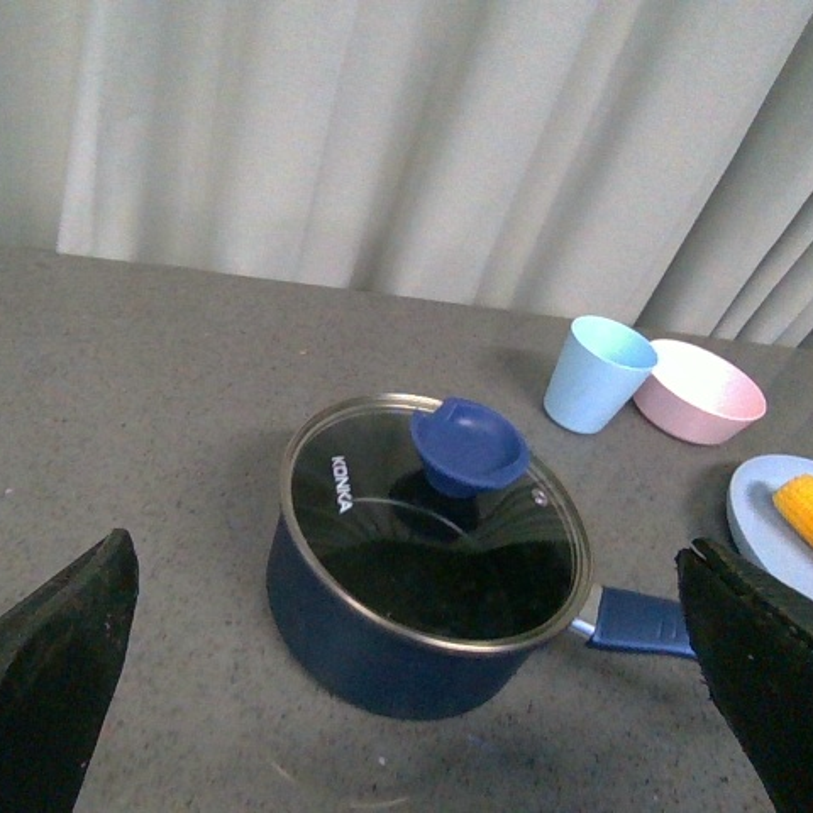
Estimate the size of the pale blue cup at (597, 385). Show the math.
Physical size ≈ 10.3 cm
Endpoints: (580, 432), (621, 324)
Apparent size = sqrt((621 - 580)^2 + (432 - 324)^2) = 116 px
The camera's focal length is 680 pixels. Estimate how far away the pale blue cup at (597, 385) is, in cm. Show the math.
Distance from the camera = focal length * physical size / apparent size = 680 * 10.3 / 116 = 60.4 cm
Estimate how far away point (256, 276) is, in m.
0.67
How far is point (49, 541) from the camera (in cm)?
38.0
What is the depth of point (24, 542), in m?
0.38
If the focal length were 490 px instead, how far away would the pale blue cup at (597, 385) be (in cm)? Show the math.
Distance from the camera = focal length * physical size / apparent size = 490 * 10.3 / 116 = 43.5 cm
